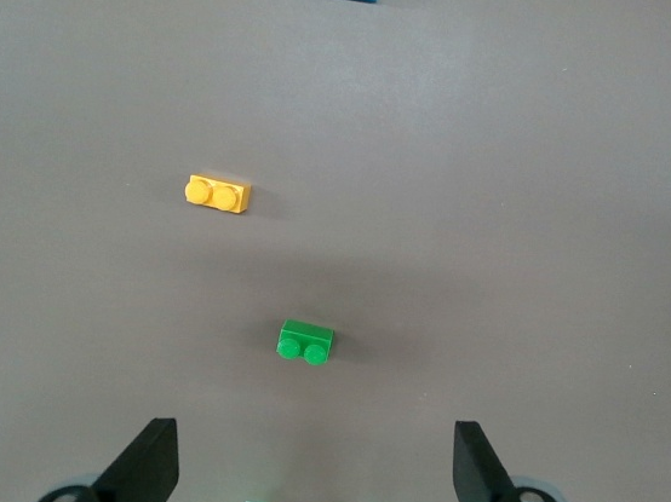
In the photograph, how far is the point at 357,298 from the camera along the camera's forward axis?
1.946 feet

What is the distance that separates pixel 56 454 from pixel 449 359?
1.849 feet

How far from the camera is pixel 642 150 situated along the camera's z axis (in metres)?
0.539

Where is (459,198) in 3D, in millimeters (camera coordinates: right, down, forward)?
(149, -63, 561)

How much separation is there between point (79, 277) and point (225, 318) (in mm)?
194

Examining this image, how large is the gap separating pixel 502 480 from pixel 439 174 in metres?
0.474

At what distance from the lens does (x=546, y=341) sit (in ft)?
1.945

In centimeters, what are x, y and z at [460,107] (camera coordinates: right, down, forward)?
(14.5, -16.7, 53.9)

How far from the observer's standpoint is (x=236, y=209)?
54.5 centimetres

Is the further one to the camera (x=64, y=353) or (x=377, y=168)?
(x=64, y=353)

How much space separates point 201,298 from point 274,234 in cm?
12.7

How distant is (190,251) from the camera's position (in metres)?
0.591

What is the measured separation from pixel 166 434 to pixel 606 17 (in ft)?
1.969

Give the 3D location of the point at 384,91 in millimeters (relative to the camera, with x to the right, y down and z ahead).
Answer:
(57, -184, 541)

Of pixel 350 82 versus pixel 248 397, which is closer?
pixel 350 82

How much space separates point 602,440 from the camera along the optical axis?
2.027ft

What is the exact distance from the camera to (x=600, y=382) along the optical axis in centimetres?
60.1

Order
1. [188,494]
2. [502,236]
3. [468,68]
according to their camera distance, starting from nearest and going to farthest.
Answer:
[468,68]
[502,236]
[188,494]

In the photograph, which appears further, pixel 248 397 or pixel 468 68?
pixel 248 397

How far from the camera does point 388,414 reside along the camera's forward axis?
2.049ft

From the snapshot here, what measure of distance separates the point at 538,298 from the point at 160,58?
0.538m

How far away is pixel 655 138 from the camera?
21.08 inches

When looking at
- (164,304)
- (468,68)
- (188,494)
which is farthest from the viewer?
(188,494)
